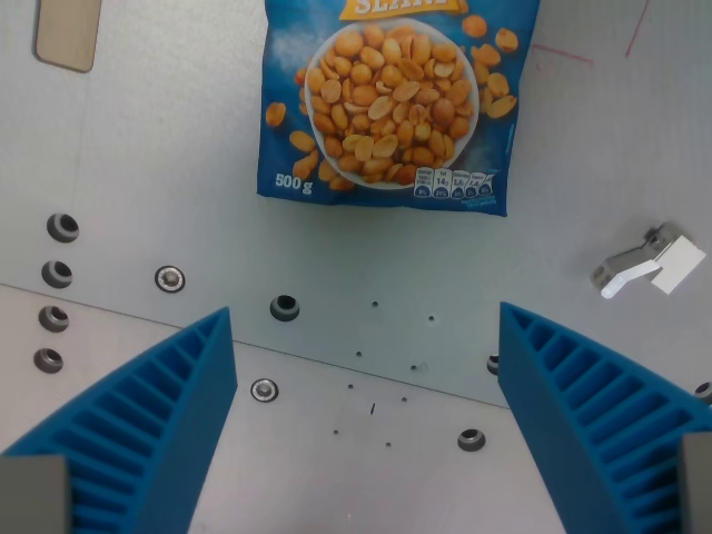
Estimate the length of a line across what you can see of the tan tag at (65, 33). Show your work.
Physical size ≈ 3.1 cm
Edges: (36, 31), (96, 37)
Apparent size = √((96 - 36)² + (37 - 31)²) = 60 px
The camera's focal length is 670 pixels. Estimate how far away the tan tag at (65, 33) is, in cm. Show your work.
Depth = focal length · physical size / apparent size = 670 · 3.1 / 60 = 34.6 cm
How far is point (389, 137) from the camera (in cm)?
35.3
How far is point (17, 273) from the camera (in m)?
0.415
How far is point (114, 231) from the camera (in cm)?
40.2
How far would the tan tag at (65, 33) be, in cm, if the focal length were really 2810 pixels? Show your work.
Depth = focal length · physical size / apparent size = 2810 · 3.1 / 60 = 145.2 cm
